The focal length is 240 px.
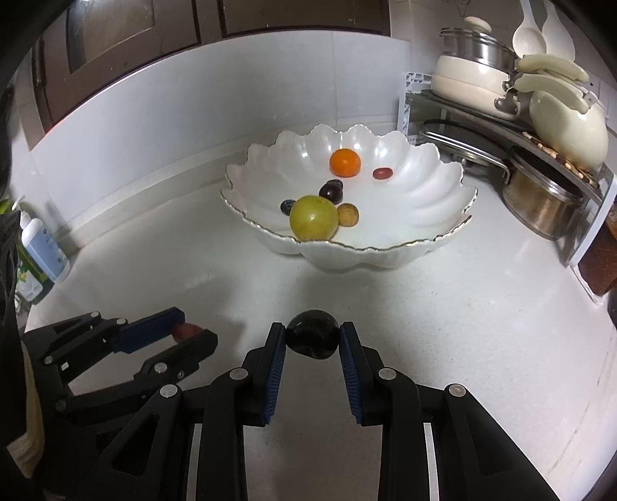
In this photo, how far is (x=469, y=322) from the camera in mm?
177

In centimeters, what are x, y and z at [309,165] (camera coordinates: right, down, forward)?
(-0.4, -15.0, 33.6)

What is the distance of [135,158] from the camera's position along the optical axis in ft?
0.95

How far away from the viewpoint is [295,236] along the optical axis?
0.25 m

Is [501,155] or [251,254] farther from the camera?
[501,155]

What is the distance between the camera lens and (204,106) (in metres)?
0.29

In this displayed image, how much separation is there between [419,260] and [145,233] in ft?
1.25

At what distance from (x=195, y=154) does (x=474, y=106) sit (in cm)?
46.1

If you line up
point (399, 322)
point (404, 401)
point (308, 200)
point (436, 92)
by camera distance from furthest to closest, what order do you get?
point (436, 92)
point (308, 200)
point (399, 322)
point (404, 401)

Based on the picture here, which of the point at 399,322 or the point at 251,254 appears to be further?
the point at 251,254

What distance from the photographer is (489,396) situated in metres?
0.13

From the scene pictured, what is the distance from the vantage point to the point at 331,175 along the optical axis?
337mm

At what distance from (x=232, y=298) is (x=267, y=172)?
7.03 inches

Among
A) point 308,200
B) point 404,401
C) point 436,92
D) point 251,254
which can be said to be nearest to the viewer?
point 404,401

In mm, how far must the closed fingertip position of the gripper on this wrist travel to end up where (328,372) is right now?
58

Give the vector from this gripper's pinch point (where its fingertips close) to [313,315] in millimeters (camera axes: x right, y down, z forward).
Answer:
(0, -10, -8)

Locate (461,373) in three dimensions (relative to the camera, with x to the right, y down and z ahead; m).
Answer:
(0.120, 0.088, 0.149)

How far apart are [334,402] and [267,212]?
0.21 meters

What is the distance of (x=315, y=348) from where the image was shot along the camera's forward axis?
0.374 ft

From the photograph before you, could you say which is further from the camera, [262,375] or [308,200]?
[308,200]

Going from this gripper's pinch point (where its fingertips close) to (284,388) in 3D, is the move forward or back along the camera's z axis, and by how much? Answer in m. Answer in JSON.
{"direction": "forward", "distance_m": 0.029}

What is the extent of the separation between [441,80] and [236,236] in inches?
15.98

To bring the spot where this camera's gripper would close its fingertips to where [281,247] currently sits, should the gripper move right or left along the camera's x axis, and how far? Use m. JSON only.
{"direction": "left", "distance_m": 0.027}

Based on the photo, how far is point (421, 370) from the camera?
0.515ft

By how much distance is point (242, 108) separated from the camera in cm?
31.7

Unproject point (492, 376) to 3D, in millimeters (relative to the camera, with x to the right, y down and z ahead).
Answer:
(152, 94, 140)

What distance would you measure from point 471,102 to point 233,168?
36.1 cm
